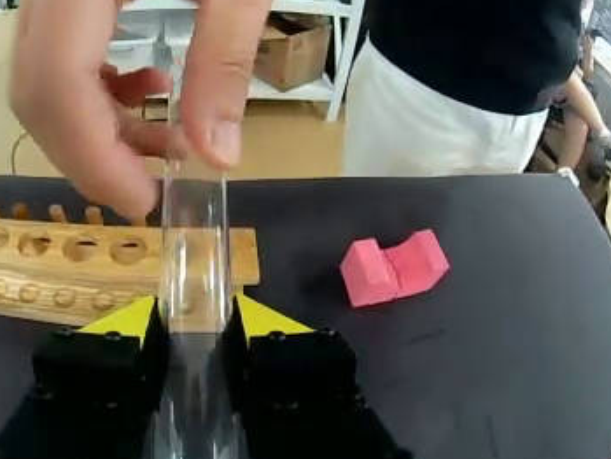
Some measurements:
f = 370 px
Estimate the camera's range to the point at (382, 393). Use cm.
26.5cm
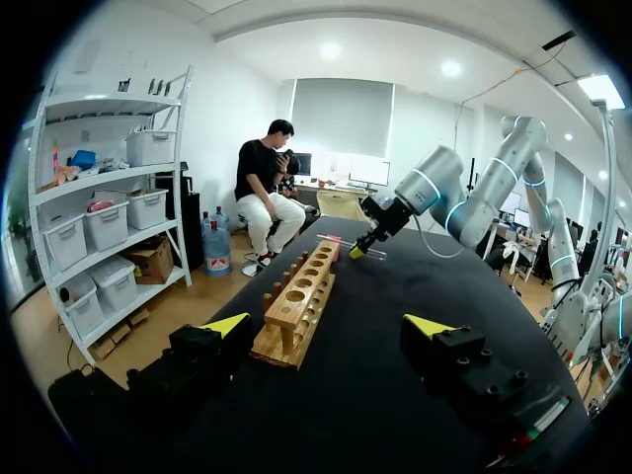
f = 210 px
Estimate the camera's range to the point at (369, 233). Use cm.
53.1cm
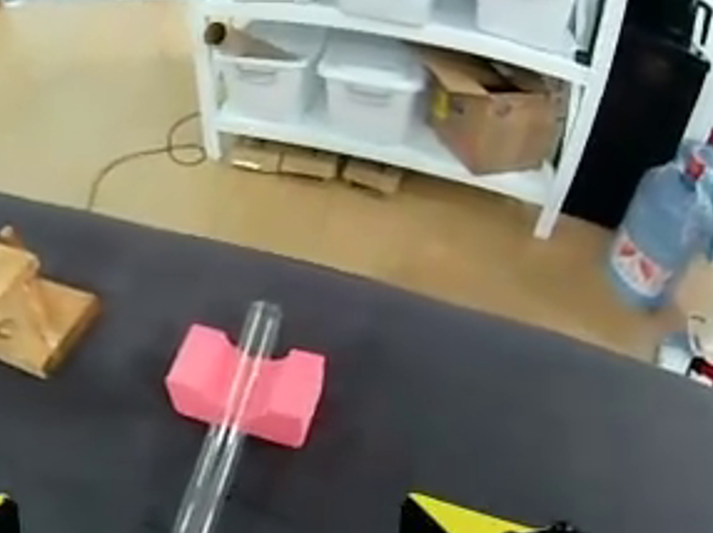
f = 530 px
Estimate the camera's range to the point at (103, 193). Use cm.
160.3cm
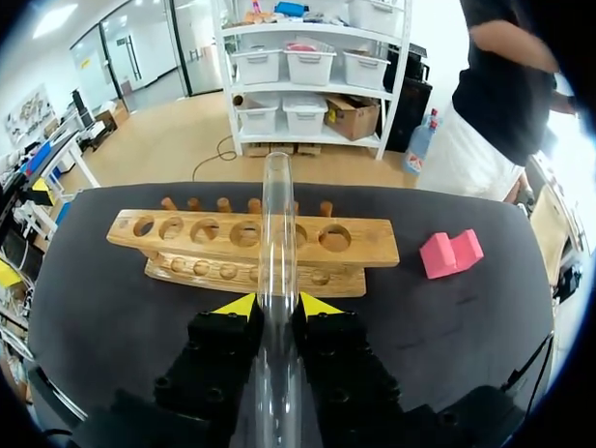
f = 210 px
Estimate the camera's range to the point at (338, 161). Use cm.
149.9cm
